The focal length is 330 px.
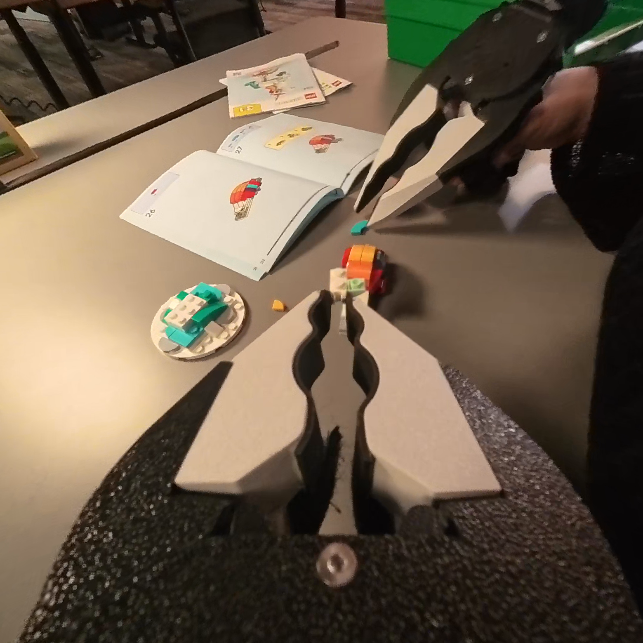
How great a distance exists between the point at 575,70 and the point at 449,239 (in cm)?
14.0

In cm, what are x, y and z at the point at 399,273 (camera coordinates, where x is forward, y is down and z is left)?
(24.8, -3.5, -6.0)

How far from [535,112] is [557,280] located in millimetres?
117

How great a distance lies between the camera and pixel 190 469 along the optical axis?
0.07 meters

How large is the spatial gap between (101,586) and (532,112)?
31.5 cm

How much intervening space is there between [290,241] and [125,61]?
14.095 feet

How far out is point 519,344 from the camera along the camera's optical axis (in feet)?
0.66

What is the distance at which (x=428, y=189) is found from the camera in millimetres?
246

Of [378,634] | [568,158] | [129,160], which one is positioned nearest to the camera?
[378,634]

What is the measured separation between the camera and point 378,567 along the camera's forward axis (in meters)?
0.05

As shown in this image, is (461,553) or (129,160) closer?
(461,553)

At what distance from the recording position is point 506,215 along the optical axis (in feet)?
0.91

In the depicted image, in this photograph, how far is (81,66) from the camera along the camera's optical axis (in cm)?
190.4

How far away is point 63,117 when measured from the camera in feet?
1.62

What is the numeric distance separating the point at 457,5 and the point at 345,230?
0.36 m

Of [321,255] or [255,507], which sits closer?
[255,507]

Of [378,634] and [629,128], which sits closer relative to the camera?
[378,634]

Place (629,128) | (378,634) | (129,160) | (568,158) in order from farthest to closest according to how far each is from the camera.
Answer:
(129,160)
(568,158)
(629,128)
(378,634)

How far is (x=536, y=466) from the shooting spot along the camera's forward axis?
6.5 cm

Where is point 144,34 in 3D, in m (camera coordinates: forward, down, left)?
(3.696, -3.012, 1.839)

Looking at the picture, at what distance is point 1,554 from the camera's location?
15.8cm

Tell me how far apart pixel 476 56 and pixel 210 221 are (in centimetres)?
23.2

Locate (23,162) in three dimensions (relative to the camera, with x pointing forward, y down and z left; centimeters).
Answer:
(41.0, -18.4, 34.6)
